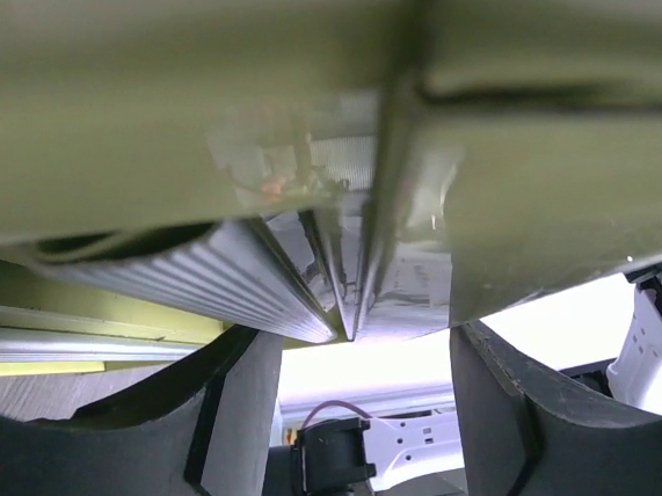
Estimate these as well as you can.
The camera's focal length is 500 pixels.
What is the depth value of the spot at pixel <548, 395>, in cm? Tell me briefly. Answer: The spot at pixel <548, 395> appears at a camera distance of 8 centimetres.
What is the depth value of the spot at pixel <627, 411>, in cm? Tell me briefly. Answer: The spot at pixel <627, 411> appears at a camera distance of 7 centimetres.
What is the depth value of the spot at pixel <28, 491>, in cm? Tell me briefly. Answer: The spot at pixel <28, 491> appears at a camera distance of 5 centimetres.
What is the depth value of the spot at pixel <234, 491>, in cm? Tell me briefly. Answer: The spot at pixel <234, 491> appears at a camera distance of 10 centimetres.
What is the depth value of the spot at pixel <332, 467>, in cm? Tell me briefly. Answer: The spot at pixel <332, 467> appears at a camera distance of 51 centimetres.
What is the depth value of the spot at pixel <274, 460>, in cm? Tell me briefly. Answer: The spot at pixel <274, 460> appears at a camera distance of 52 centimetres.
